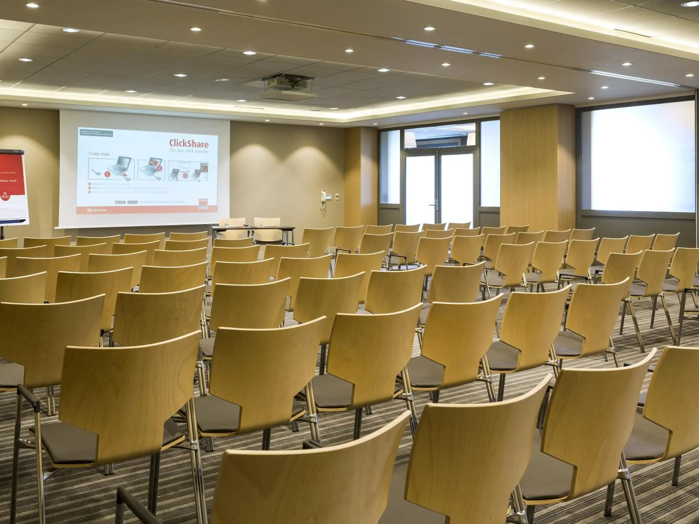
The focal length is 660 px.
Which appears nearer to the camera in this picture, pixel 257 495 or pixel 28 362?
pixel 257 495

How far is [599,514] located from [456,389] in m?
1.88

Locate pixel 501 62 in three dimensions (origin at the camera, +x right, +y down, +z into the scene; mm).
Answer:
(1969, -2591, 8605)

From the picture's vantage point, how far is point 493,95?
12.7 metres

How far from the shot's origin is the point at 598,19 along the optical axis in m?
7.62

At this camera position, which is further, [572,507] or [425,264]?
[425,264]

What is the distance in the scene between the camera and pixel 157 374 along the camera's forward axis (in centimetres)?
234

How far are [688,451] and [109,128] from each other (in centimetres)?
1267

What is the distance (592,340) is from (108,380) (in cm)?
290

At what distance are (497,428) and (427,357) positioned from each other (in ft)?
5.47

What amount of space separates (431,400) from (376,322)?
170cm

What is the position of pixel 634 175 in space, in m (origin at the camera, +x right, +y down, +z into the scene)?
(5.15, -1.56, 12.04)

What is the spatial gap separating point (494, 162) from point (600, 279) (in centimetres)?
777

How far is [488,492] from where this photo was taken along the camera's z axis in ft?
5.93

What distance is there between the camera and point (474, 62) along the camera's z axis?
8655mm

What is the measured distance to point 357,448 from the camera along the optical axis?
1.43 m

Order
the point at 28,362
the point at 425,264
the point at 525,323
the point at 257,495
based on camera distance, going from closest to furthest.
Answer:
1. the point at 257,495
2. the point at 28,362
3. the point at 525,323
4. the point at 425,264

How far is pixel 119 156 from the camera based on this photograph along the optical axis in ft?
43.7

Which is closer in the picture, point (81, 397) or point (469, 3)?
point (81, 397)

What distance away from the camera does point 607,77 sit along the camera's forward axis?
9668mm

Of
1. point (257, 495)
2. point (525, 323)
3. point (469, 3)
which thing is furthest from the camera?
point (469, 3)

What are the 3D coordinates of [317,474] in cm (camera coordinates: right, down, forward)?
(-7, 45, 140)

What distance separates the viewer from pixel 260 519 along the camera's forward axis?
4.69 ft
